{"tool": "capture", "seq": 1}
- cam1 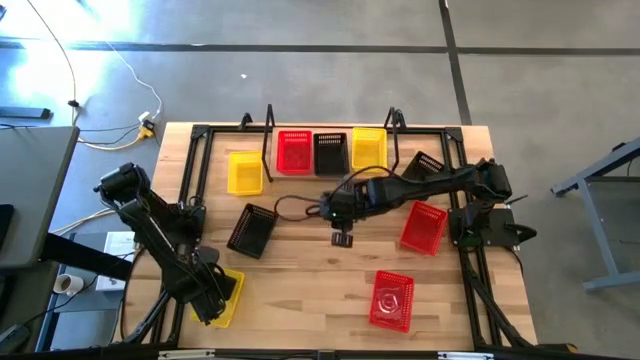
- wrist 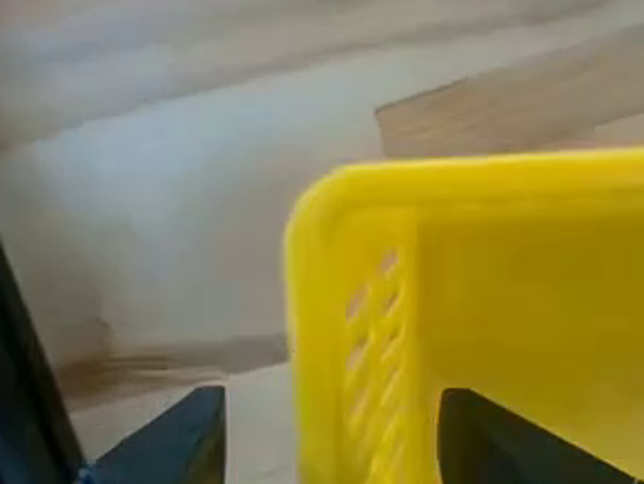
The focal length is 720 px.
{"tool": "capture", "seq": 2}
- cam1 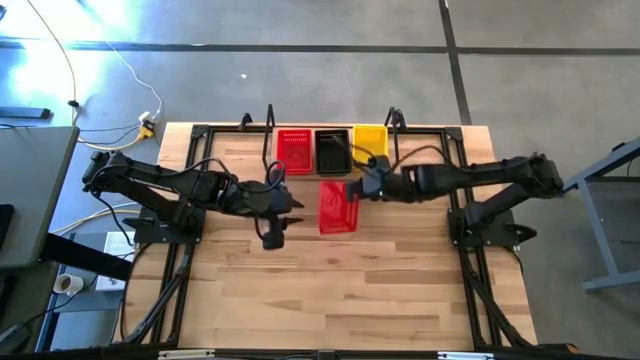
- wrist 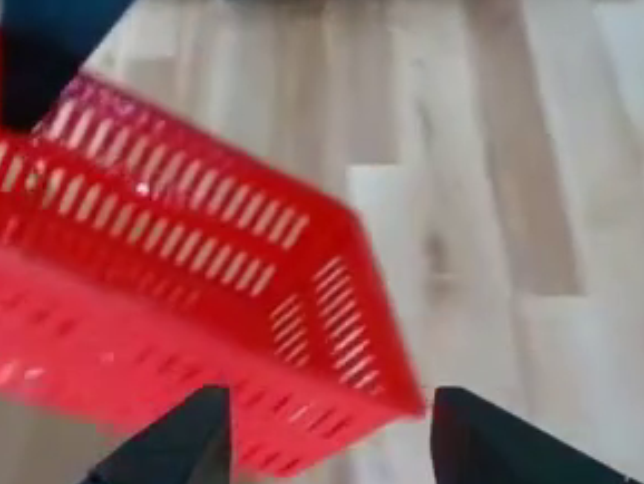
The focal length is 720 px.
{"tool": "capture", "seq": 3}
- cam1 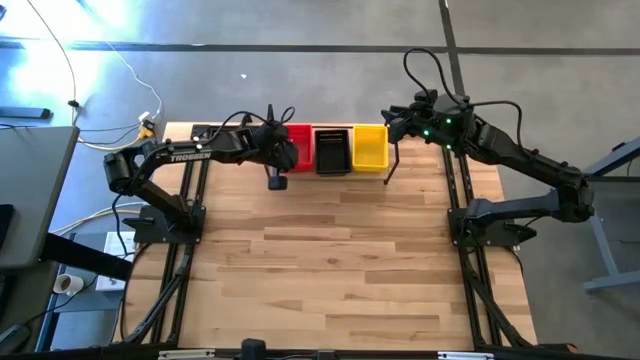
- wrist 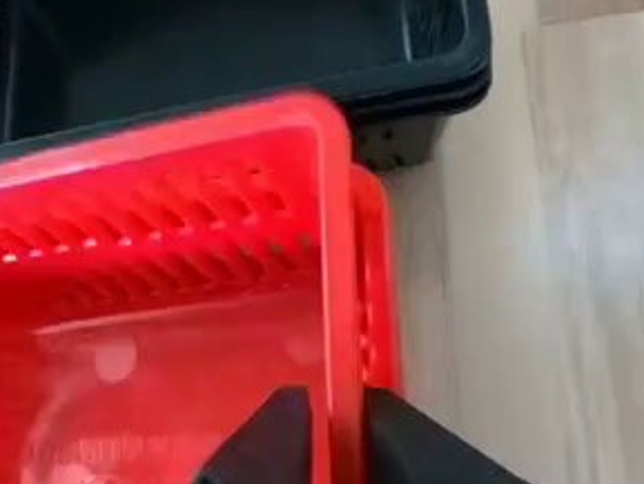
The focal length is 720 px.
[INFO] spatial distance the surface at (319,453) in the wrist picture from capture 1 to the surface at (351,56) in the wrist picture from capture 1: 3 inches
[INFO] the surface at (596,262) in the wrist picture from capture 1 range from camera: 6 inches
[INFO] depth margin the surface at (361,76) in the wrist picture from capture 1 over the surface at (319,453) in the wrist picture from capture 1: 2 inches
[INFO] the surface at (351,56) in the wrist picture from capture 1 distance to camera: 6 inches
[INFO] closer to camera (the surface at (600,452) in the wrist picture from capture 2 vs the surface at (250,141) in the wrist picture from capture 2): The surface at (600,452) in the wrist picture from capture 2
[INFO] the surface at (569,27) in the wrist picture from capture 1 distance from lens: 5 inches
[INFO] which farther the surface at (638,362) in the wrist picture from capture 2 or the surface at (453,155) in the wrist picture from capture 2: The surface at (453,155) in the wrist picture from capture 2
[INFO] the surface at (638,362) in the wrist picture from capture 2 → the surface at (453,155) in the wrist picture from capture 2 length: 7 inches
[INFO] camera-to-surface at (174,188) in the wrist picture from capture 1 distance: 6 inches
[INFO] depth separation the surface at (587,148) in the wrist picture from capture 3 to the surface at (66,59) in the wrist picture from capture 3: 2 inches
